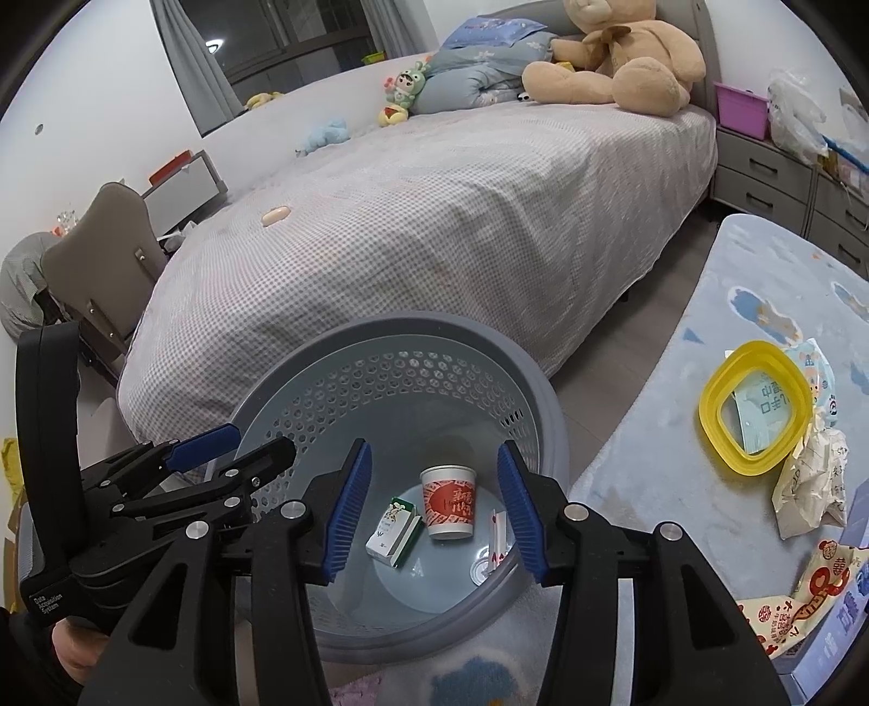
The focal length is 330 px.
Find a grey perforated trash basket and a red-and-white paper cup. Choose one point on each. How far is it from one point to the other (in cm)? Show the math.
Grey perforated trash basket: at (381, 335), depth ≈ 29.4 cm
Red-and-white paper cup: at (447, 501), depth ≈ 36.5 cm
Difference in the image plane ≈ 19.5 cm
Depth difference = 36.5 − 29.4 = 7.1 cm
Straight-line distance = √(difference in the image plane² + depth difference²) = √(19.5² + 7.1²) = 20.8 cm
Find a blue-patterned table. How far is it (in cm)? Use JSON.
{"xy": [707, 335], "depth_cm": 19.5}
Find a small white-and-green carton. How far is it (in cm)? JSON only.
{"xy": [392, 527], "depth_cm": 37.9}
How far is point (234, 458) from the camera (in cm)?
23.7
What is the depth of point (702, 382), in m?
0.174
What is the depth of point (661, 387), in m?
0.184
